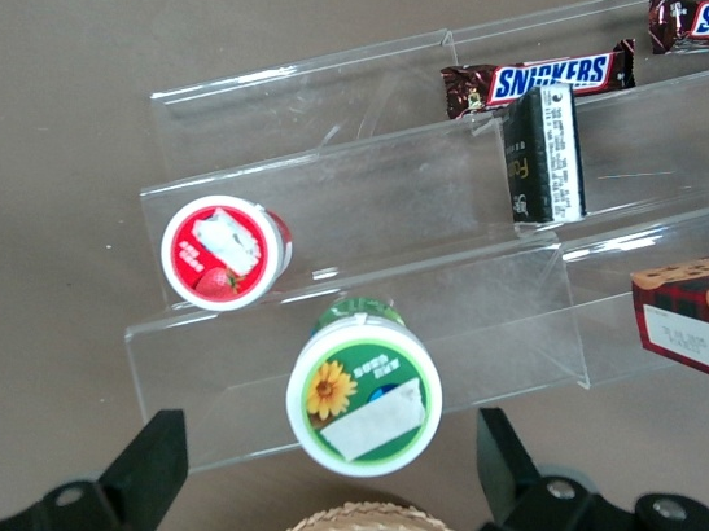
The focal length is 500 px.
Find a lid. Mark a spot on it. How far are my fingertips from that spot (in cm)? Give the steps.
Where the fingertips would meet: at (333, 414), depth ~ 15.5 cm
Lid: at (222, 248), depth ~ 23.2 cm
Forward = object depth - fingertip depth = 23.2 - 15.5 = 7.7 cm
Right of the fingertips ~ -5.6 cm
Down from the fingertips ~ -5.1 cm
Distance = sqrt(forward**2 + right**2 + down**2) = sqrt(7.7**2 + (-5.6)**2 + (-5.1)**2) = 10.8 cm
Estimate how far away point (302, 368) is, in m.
0.173
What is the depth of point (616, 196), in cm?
39.9
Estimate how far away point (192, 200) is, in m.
0.319
